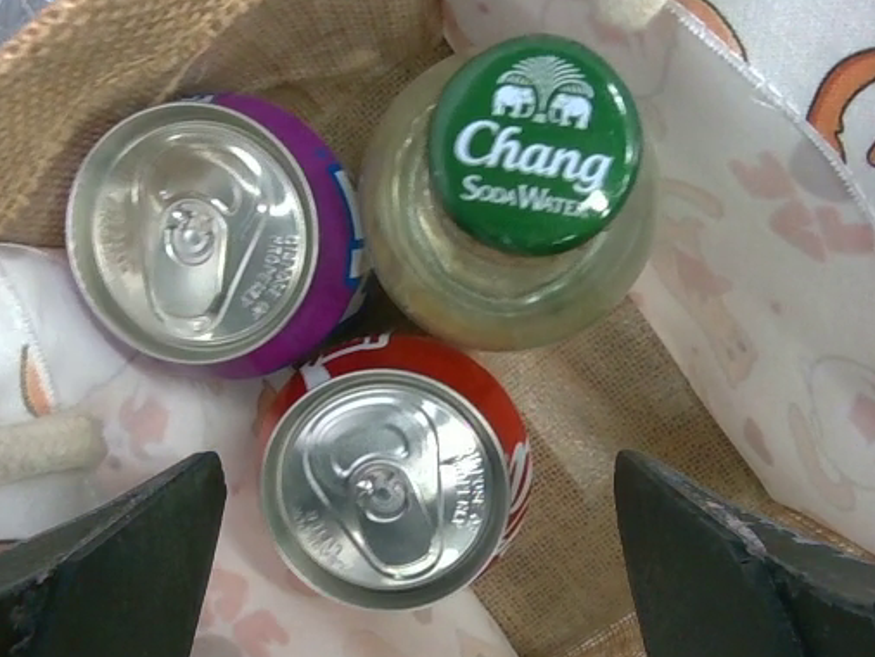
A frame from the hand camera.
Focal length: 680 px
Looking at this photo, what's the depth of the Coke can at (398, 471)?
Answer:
5.7 in
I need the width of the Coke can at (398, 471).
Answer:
2.4 in
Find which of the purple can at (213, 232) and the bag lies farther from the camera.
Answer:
The bag
